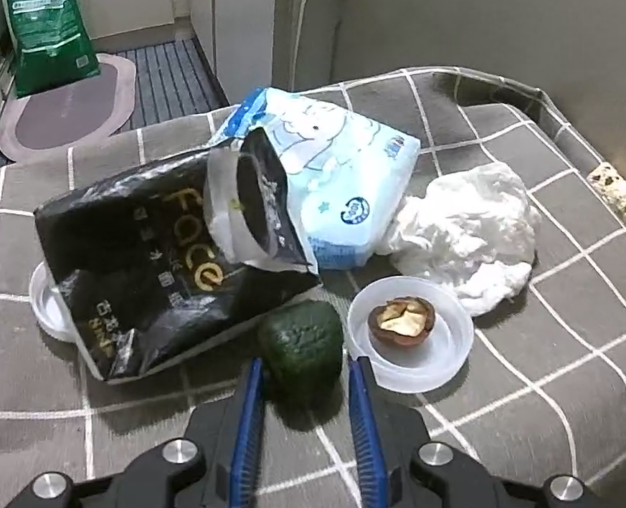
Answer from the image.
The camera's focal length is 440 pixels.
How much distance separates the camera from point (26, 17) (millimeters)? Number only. 906
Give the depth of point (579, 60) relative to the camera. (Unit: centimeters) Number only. 20.7
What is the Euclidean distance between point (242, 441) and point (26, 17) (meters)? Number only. 1.336
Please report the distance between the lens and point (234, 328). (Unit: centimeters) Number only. 12.3
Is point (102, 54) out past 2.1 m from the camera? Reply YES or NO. NO
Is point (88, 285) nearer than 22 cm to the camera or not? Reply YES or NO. YES
